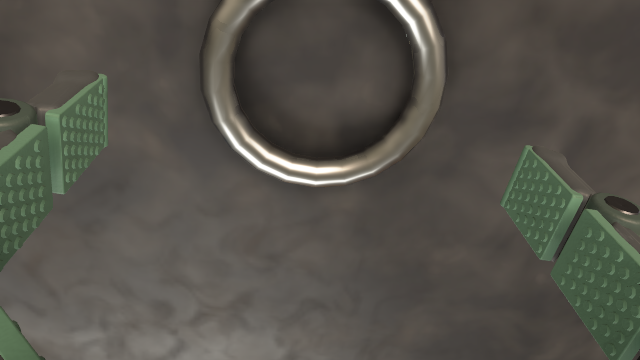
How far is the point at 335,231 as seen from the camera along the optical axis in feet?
0.94

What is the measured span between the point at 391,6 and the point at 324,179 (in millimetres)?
88

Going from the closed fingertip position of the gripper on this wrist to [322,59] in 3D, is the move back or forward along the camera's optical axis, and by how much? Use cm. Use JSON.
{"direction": "forward", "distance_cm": 6.8}

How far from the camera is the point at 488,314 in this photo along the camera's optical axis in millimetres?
325

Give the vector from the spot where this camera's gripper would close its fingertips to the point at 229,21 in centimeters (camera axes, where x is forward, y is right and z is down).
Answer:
(4.2, -3.8, -5.5)

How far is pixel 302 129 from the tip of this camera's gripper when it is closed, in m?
0.09

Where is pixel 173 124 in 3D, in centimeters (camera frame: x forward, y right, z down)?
(25.1, -7.3, -2.8)

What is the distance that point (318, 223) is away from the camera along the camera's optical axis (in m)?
0.28

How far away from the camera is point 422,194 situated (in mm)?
277

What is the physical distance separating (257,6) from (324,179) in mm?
88

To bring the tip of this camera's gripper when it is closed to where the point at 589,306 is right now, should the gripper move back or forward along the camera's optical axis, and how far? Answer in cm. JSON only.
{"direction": "back", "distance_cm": 4.0}

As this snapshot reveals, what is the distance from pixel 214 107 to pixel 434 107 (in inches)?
4.04

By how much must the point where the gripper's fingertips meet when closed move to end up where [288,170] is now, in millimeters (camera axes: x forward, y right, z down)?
(80, -16, 7)

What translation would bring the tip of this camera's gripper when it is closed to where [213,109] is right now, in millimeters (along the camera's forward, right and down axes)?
(63, -49, -20)

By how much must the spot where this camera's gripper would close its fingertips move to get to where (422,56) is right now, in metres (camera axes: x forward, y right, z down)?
(0.054, 0.046, -0.043)

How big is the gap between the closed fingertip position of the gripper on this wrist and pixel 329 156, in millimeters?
94

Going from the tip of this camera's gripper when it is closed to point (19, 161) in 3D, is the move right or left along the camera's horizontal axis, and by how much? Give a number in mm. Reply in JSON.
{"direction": "left", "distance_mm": 65}

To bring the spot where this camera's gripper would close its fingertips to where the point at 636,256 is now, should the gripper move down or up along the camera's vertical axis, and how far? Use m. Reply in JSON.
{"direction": "down", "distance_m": 0.031}

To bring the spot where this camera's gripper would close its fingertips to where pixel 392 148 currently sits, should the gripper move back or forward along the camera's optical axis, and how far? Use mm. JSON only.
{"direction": "forward", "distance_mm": 76}

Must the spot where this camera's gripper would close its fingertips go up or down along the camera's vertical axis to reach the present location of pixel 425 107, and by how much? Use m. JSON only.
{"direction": "up", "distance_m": 0.022}
